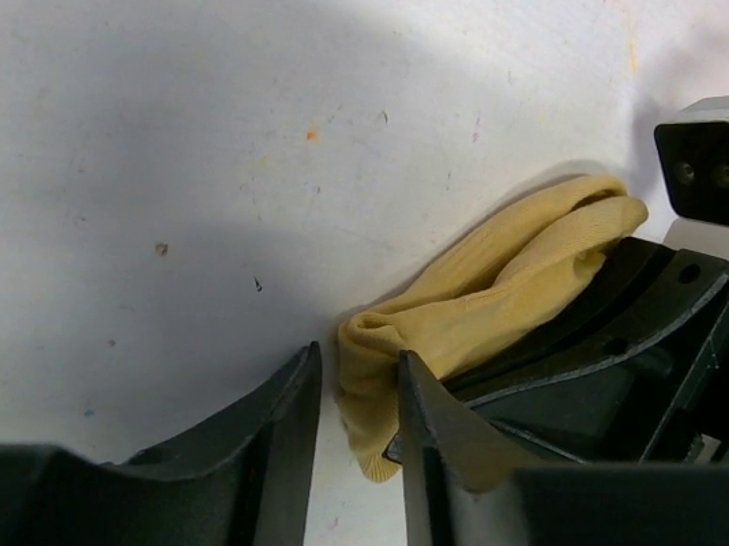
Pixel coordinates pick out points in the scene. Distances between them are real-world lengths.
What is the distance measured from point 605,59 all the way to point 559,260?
0.254 feet

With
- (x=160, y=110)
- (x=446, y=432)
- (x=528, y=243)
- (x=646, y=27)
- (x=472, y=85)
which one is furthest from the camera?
(x=646, y=27)

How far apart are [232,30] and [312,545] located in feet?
0.533

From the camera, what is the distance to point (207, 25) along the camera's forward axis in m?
0.107

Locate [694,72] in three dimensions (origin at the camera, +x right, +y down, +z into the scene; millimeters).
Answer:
(147, -89, 235)

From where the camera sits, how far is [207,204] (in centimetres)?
11.9

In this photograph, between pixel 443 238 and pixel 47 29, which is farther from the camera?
pixel 443 238

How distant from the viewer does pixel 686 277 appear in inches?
6.63

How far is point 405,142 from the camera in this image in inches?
5.80

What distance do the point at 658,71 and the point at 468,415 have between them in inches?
7.56

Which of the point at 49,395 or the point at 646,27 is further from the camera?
the point at 646,27

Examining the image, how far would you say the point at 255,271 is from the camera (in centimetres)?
13.2

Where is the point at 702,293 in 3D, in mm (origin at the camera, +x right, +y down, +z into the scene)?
(102, 6, 157)

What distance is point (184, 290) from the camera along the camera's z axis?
123mm

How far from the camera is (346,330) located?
0.497ft

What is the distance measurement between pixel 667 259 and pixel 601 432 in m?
0.064

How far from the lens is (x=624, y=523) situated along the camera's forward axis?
0.098 ft

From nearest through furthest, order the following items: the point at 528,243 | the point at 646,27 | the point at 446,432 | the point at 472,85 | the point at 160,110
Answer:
the point at 446,432 → the point at 160,110 → the point at 472,85 → the point at 528,243 → the point at 646,27

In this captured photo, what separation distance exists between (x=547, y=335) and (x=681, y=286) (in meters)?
0.044

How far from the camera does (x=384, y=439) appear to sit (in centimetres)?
16.2

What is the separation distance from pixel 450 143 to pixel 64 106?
0.100 meters

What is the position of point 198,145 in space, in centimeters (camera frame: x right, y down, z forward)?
(-3.5, -2.7, 11.3)

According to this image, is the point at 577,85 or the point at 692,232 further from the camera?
the point at 692,232
